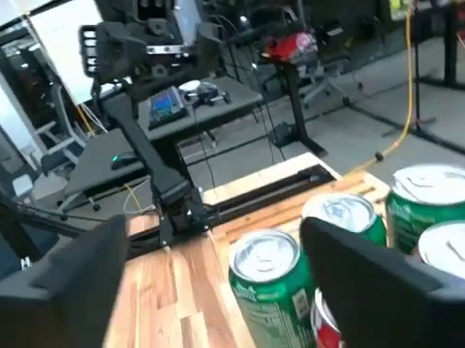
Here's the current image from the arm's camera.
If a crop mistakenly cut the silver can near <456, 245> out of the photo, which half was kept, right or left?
left
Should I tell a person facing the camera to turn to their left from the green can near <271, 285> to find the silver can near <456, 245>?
yes
